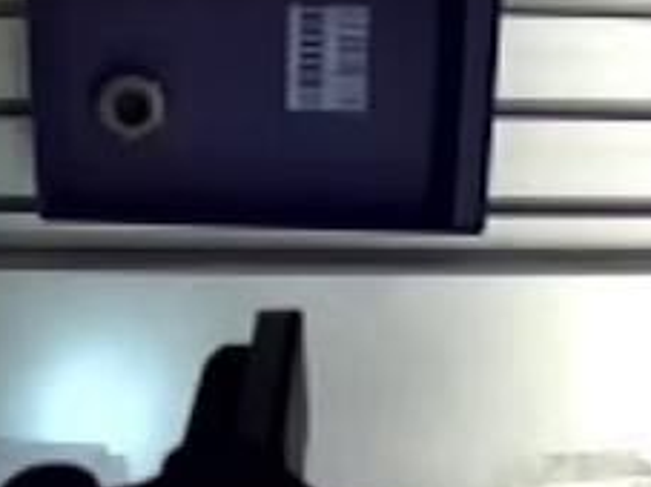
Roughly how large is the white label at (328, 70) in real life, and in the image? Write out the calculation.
Real span ≈ 4.8 cm
Endpoints: (328, 7), (328, 110)
Apparent span = 110 − 7 = 103 px
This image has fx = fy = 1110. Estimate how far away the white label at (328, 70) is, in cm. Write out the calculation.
Depth = focal length × real span ÷ apparent span = 1110 × 4.8 ÷ 103 = 51.7 cm
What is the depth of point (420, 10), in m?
0.49
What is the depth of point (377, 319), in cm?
54.7
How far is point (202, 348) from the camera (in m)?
0.55
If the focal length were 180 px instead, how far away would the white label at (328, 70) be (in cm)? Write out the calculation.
Depth = focal length × real span ÷ apparent span = 180 × 4.8 ÷ 103 = 8.4 cm
